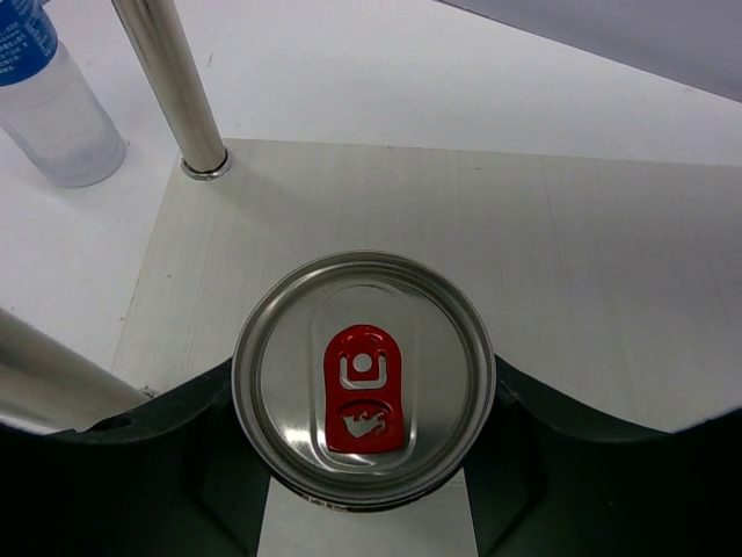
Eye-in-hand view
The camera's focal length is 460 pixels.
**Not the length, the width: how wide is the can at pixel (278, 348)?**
1.9 in

